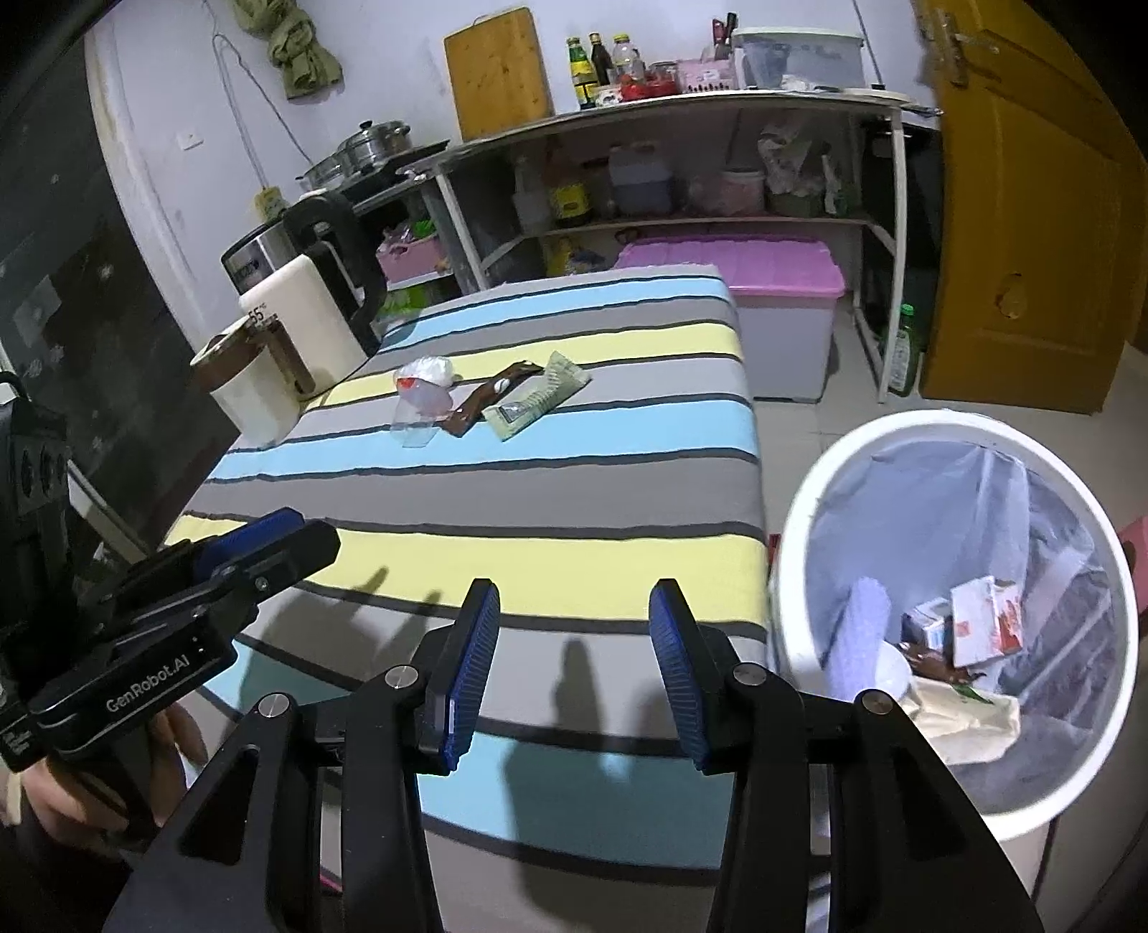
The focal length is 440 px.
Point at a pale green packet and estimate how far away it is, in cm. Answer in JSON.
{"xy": [564, 377], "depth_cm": 30.7}
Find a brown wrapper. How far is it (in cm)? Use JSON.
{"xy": [492, 390], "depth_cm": 33.0}
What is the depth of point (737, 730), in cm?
6.6
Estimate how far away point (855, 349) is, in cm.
105.6
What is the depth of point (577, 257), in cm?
123.9
